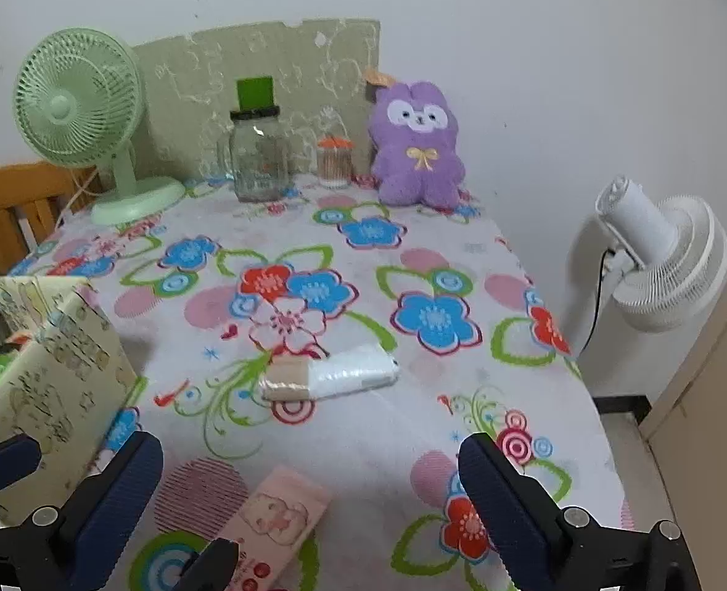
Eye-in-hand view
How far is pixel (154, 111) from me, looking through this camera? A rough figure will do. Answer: Roughly 567 millimetres from the viewpoint.
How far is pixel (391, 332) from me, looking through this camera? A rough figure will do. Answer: Roughly 315 millimetres from the viewpoint.
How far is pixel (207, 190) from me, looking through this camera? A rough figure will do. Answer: Roughly 596 millimetres from the viewpoint.
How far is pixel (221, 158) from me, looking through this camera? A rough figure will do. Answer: Roughly 635 millimetres from the viewpoint.
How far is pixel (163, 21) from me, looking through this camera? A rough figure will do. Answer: Roughly 468 millimetres from the viewpoint.
